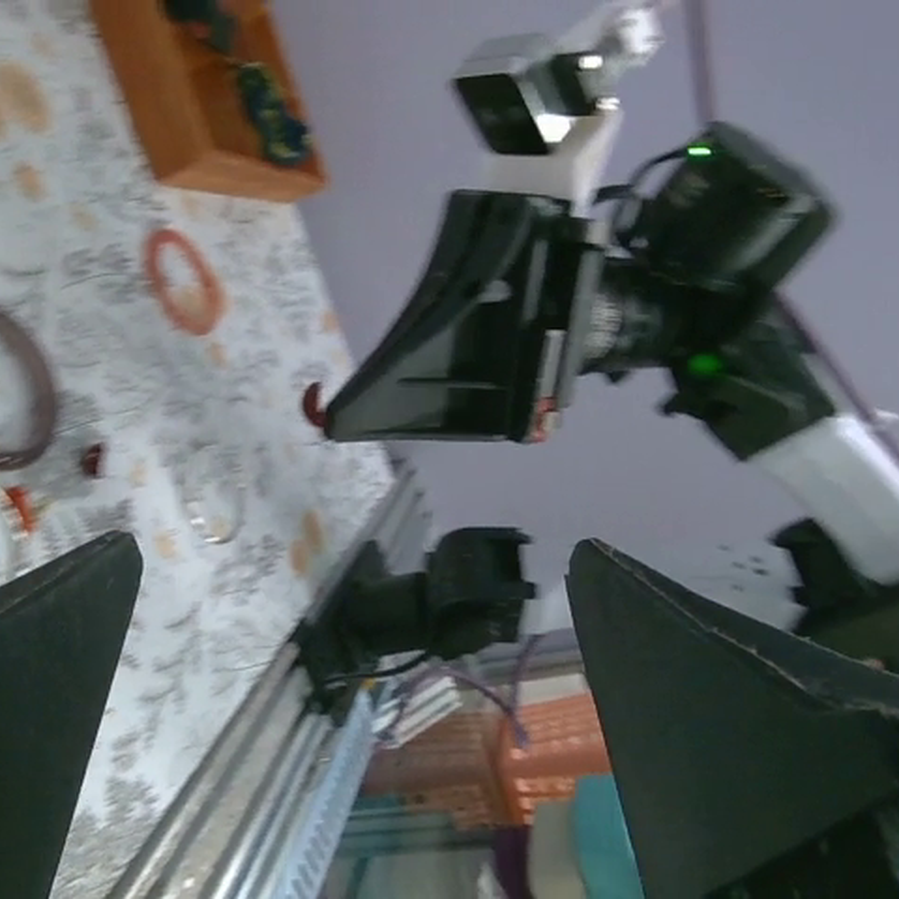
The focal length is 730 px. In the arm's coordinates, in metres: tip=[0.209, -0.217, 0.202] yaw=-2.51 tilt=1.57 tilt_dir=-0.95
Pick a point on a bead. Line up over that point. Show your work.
Bead: pixel (315, 401)
Going straight down, the gripper lands: left of the picture
Gap right in the picture ≈ 0.067 m
Gap up in the picture ≈ 0.120 m
Picture right, in the arm's axes = (cos(yaw), sin(yaw)) = (cos(-2.51), sin(-2.51)) = (-0.807, -0.590)
Picture up, in the arm's axes = (-sin(yaw), cos(yaw)) = (0.590, -0.807)
Move = gap right * picture right + gap up * picture up = 0.067 * (-0.807, -0.590) + 0.120 * (0.590, -0.807) = (0.017, -0.136) m
New position = tip + move = (0.209, -0.217) + (0.017, -0.136) = (0.226, -0.353) m
Length of the move = sqrt(0.017^2 + (-0.136)^2) = 0.137 m
Already lined up (within 0.02 m)? 0.137 >= 0.02, so no
